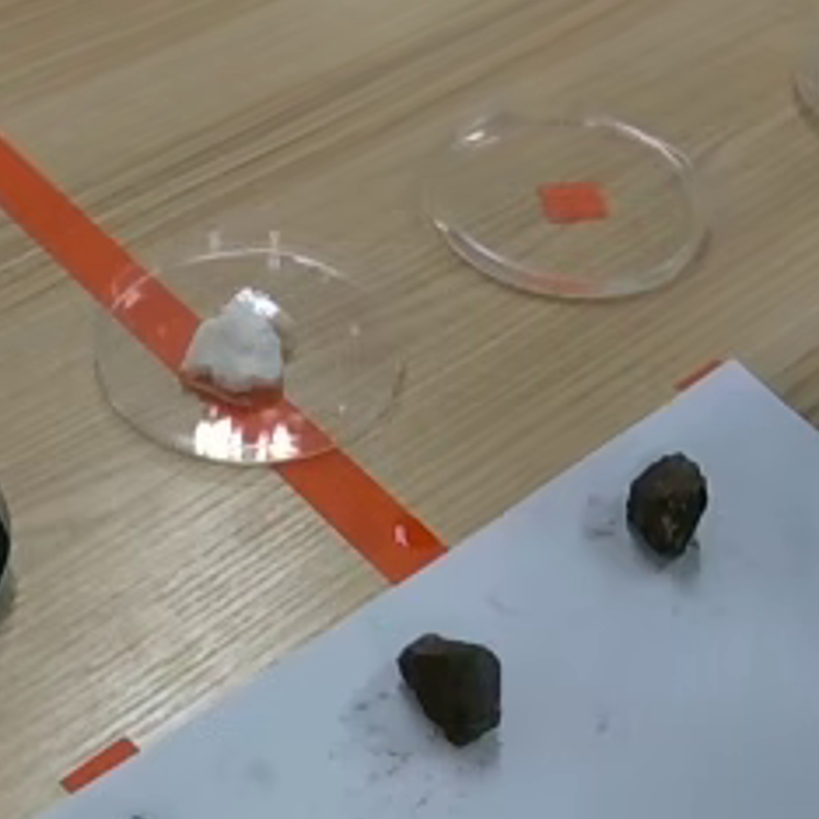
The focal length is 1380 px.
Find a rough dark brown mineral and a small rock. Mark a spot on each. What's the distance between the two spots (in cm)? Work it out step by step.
Rough dark brown mineral: pixel (453, 680), depth ≈ 32.8 cm
Small rock: pixel (670, 488), depth ≈ 36.0 cm
Offset across the image ≈ 7.9 cm
Depth offset = 36.0 - 32.8 = 3.2 cm
Distance = sqrt(offset across the image^2 + depth offset^2) = sqrt(7.9^2 + 3.2^2) = 8.5 cm
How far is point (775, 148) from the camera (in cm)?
47.9
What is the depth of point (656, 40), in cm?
51.7
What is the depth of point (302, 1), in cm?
52.6
